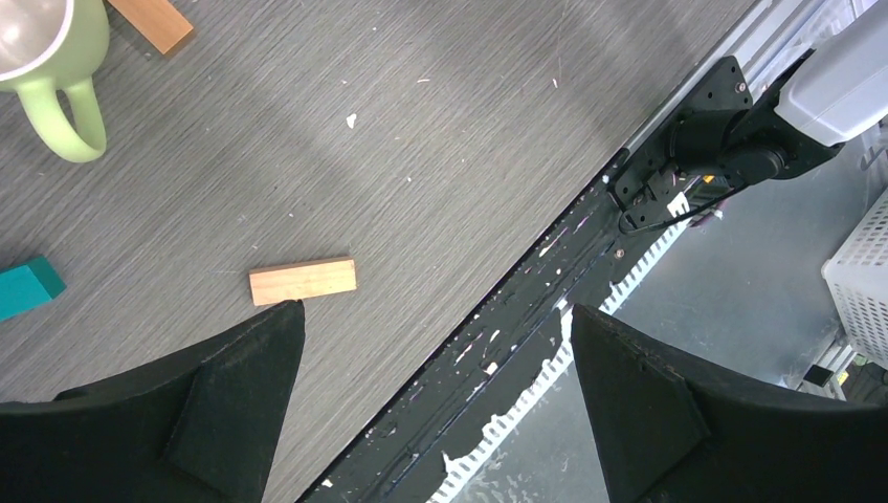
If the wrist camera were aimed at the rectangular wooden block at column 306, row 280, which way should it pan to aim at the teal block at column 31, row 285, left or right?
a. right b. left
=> b.
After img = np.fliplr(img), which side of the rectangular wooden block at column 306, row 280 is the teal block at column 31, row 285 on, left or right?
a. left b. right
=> b.
